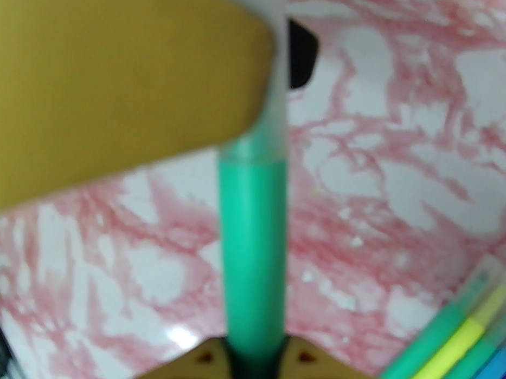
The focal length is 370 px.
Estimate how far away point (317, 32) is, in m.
0.26
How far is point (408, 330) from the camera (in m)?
0.18
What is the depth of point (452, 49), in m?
0.22
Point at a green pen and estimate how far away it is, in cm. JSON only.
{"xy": [484, 350], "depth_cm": 15.1}
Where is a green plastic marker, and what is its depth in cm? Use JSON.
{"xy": [252, 165], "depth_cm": 6.8}
